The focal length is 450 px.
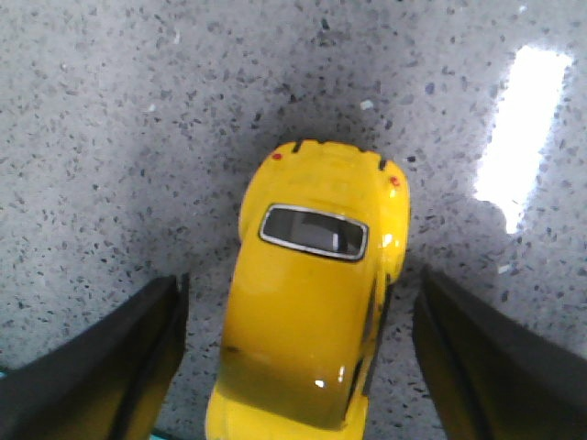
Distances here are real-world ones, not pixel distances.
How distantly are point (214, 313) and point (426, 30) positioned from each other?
0.379 ft

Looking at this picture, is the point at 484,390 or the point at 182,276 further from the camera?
the point at 182,276

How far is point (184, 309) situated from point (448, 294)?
0.203ft

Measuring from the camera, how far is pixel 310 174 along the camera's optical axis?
0.113m

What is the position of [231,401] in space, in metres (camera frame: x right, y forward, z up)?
(-0.016, 0.114, -0.051)

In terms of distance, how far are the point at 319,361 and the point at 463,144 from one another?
2.95 inches

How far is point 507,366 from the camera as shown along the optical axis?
0.073m

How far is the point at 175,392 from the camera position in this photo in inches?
6.73

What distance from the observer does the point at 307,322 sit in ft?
0.340

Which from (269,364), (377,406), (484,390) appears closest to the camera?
(484,390)

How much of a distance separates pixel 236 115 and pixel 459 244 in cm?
8.1

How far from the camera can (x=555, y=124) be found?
125 millimetres

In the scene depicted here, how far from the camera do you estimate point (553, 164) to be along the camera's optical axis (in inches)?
5.01

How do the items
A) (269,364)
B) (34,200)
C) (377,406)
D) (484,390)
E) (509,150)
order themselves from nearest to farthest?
1. (484,390)
2. (269,364)
3. (509,150)
4. (377,406)
5. (34,200)

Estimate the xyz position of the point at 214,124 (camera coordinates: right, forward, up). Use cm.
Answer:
(-2.7, 15.0, 2.5)

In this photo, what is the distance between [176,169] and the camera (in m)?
0.157

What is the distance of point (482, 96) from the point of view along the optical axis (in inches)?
5.08

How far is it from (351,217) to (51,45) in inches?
5.05

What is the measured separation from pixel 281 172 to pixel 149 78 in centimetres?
6.8

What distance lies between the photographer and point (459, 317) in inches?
3.58

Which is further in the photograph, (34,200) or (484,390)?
(34,200)

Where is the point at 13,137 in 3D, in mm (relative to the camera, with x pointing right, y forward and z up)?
(-106, 171, 24)

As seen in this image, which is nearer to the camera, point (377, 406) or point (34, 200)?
point (377, 406)
